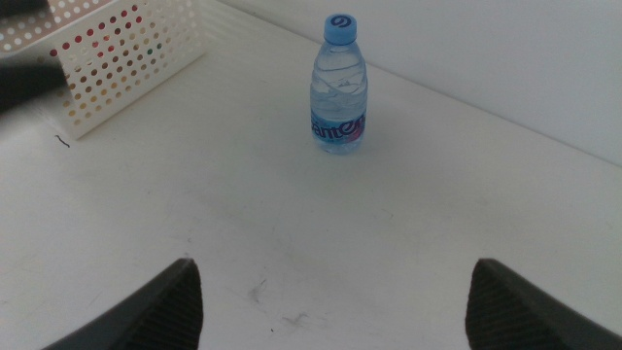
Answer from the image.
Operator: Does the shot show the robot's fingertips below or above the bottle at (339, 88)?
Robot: below
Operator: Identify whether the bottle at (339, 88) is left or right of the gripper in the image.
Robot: right
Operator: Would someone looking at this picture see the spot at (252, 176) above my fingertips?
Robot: yes
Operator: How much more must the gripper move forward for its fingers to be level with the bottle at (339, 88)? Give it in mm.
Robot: 364 mm
